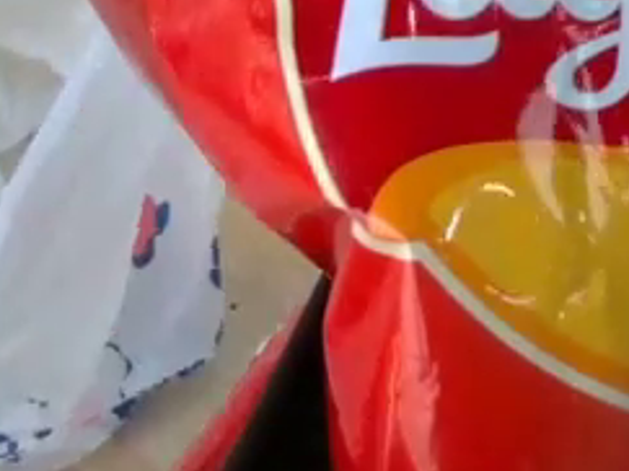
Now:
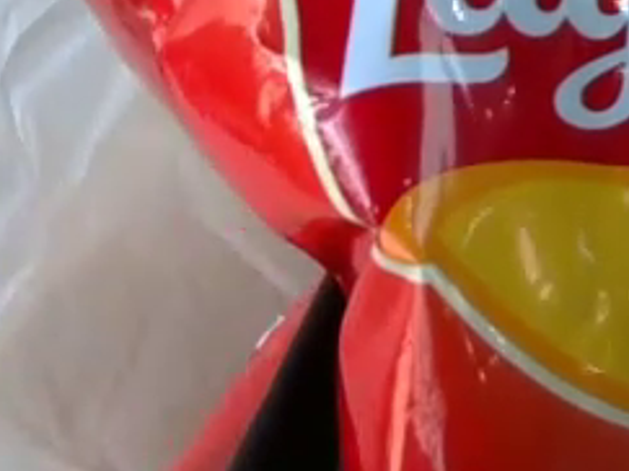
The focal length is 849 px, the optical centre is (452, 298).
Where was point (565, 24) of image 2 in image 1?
moved
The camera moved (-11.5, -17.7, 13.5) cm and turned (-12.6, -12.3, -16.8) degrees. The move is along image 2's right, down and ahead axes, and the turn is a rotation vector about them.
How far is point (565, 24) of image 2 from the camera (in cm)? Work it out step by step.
Match in image 1: it moved, so can't triangulate
Depth by eye ≈ 6.0 cm
